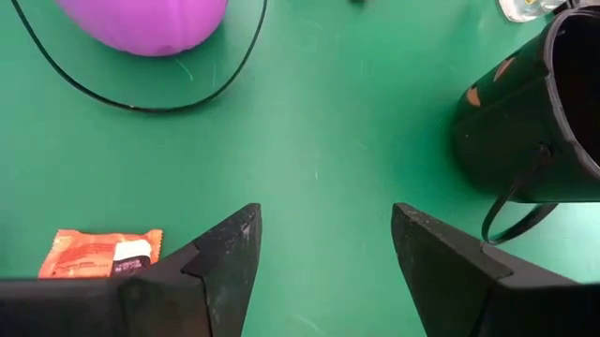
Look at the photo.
Q1. How far off are the gripper fingertips from the purple bucket near <141, 22> (centimeters)? Leave out the unit.
A1. 21.7

Q2. How far off are the gripper fingertips from the black bucket near <534, 122> (centimeters)? Leave out the unit.
A2. 23.0

